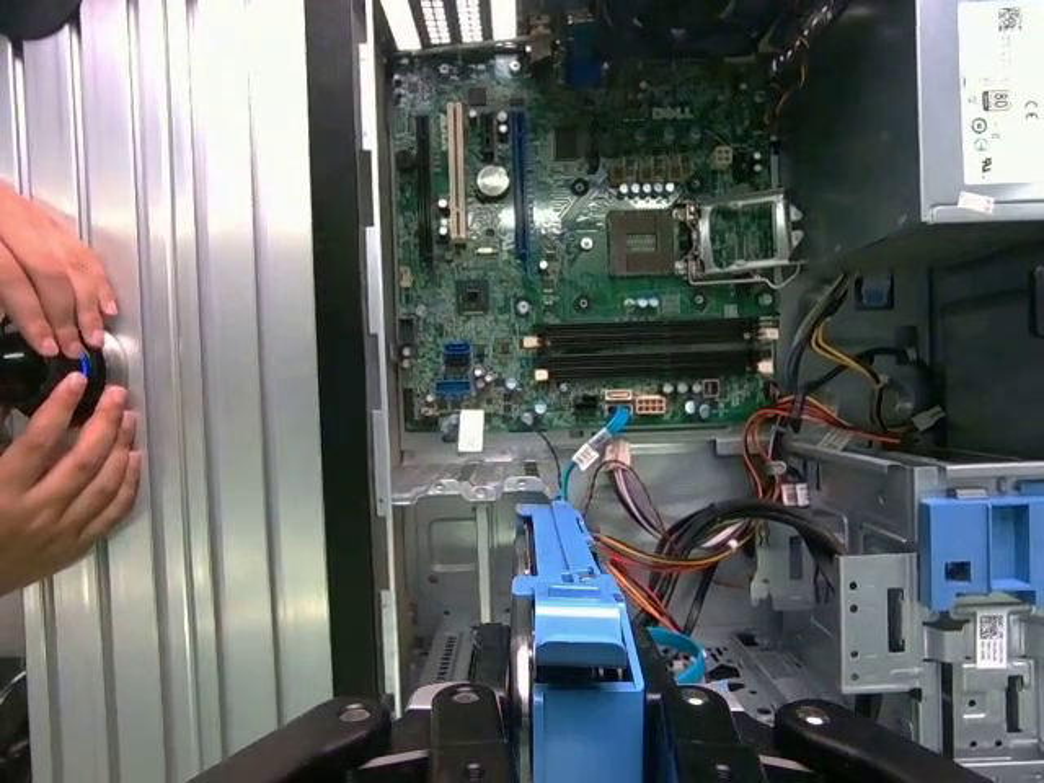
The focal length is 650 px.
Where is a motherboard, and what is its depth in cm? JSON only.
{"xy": [589, 212], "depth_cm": 41.5}
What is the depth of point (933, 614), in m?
0.276
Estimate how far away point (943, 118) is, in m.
0.275
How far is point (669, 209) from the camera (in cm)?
41.4
